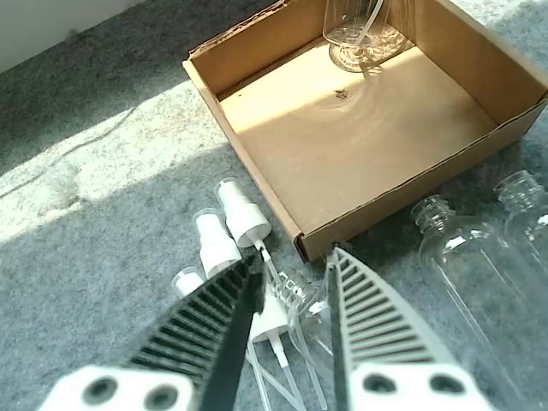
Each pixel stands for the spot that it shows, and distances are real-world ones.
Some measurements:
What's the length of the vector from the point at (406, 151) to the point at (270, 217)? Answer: ~93 millimetres
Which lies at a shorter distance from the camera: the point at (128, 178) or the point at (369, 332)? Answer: The point at (369, 332).
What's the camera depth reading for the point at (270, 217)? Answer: Looks like 242 millimetres.
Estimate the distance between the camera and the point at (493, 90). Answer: Roughly 225 millimetres.
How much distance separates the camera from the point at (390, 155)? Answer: Depth: 239 millimetres.
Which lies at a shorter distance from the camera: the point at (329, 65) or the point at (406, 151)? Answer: The point at (406, 151) is closer.
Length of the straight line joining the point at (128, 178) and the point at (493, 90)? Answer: It comes to 242 millimetres.
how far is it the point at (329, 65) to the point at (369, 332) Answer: 226 millimetres or so.
